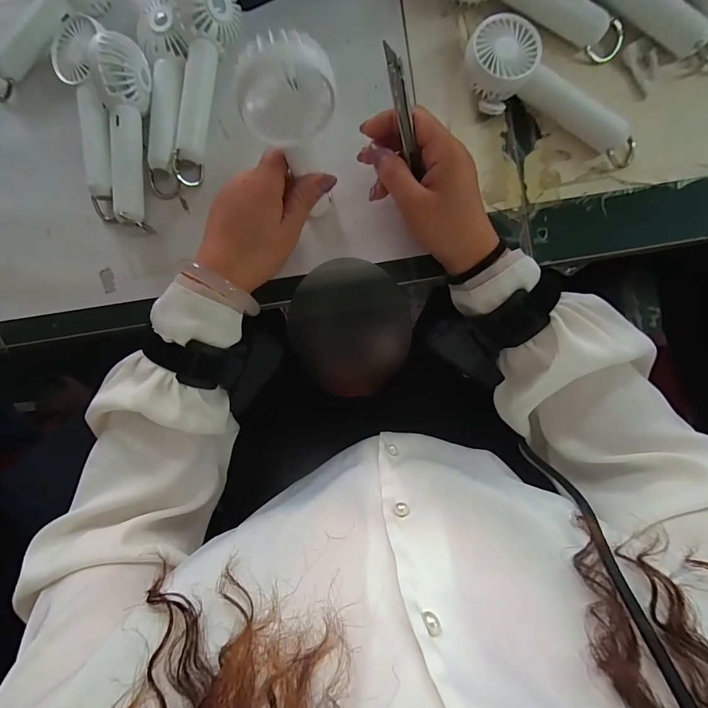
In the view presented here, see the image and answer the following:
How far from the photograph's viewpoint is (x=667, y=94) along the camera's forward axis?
1.140 ft

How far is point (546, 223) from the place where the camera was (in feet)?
1.132

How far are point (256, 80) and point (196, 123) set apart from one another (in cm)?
15.4

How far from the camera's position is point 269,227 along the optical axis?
275mm

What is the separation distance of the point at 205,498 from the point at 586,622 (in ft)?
0.885

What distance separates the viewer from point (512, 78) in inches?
12.68

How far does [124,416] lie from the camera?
0.268 meters

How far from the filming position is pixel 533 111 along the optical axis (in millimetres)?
343

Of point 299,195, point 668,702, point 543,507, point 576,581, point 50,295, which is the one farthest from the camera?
point 50,295

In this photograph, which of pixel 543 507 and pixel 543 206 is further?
pixel 543 206

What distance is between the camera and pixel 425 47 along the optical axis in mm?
352

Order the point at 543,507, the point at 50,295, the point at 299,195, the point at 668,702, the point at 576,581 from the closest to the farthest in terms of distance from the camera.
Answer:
the point at 668,702, the point at 576,581, the point at 543,507, the point at 299,195, the point at 50,295

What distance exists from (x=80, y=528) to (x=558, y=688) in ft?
0.951

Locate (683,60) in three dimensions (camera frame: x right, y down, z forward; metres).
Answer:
(0.276, -0.247, 0.350)

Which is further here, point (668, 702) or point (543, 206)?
point (543, 206)

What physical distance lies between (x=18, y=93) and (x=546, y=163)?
501mm

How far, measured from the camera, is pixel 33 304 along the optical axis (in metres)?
0.339

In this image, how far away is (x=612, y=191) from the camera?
13.57 inches

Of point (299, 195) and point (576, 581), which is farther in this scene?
point (299, 195)

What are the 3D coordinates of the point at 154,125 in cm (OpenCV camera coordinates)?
(-18.1, -20.4, 33.1)

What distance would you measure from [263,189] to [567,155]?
265 mm

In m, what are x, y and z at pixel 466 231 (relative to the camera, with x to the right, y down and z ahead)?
(0.081, -0.090, 0.289)

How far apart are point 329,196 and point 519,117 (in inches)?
7.05
